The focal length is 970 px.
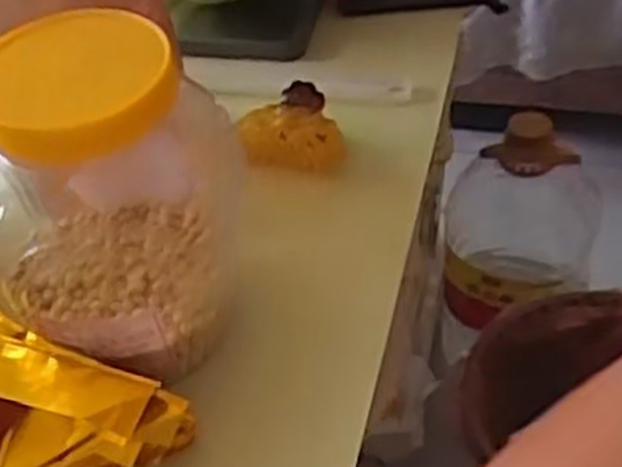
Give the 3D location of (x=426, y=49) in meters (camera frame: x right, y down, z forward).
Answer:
(0.096, -0.154, 0.810)

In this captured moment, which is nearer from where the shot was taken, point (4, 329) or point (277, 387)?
point (4, 329)

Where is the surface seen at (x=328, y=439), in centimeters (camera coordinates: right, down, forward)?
(0.9, 11.2, 53.2)

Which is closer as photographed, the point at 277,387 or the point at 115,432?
the point at 115,432

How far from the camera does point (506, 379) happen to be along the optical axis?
0.838 metres

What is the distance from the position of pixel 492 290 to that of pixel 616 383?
0.609 metres

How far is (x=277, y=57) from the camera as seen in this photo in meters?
0.748

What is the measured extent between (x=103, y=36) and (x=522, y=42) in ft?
2.870

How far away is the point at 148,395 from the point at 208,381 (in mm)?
93

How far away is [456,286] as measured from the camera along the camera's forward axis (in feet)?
3.371

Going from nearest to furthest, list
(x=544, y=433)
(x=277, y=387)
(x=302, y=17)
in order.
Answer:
(x=544, y=433) < (x=277, y=387) < (x=302, y=17)

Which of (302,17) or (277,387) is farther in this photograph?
(302,17)

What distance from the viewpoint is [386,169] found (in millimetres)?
653

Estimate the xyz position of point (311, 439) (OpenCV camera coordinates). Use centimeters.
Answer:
(0.0, 11.3, 53.3)

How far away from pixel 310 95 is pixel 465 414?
30.1 cm

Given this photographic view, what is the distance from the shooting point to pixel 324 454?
20.63 inches

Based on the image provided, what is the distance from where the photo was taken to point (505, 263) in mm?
1192

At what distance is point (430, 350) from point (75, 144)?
0.788 m

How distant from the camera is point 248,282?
58.5cm

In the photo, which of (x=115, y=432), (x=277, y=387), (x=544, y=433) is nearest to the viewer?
(x=544, y=433)

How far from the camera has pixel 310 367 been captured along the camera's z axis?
56.6 centimetres

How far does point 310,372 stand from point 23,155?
0.735ft

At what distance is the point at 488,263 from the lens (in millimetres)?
1225
